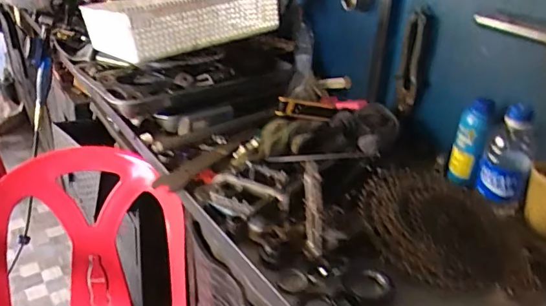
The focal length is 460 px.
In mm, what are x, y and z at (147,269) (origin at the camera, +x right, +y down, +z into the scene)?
(-324, 301, 1195)

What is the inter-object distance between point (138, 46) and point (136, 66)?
0.232 ft

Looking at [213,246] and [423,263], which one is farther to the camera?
[213,246]

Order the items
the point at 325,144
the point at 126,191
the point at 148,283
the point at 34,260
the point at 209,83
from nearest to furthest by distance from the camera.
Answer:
the point at 325,144
the point at 209,83
the point at 126,191
the point at 148,283
the point at 34,260

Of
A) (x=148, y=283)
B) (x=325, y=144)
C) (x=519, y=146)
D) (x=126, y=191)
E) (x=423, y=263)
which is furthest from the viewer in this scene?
(x=148, y=283)

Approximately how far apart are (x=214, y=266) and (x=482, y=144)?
0.426m

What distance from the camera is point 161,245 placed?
46.52 inches

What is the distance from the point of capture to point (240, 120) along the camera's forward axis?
856 mm

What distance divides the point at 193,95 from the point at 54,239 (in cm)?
139.9

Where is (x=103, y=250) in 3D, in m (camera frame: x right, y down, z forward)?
(-0.364, 0.209, 0.997)

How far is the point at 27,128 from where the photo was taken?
251.1 cm

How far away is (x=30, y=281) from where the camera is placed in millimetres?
1638

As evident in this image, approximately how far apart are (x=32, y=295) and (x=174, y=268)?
86.7cm

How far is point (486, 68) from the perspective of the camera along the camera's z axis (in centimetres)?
66.8

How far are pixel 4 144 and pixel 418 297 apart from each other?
2.540 m

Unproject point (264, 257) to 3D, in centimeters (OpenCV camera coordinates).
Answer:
(-1.1, 12.9, 57.1)

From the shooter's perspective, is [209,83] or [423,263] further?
[209,83]

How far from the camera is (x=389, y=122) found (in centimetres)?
76.7

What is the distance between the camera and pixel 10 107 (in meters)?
2.532

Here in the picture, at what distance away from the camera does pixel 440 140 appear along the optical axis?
748 millimetres

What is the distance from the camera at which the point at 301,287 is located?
536 mm

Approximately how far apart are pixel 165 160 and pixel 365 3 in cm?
44.2
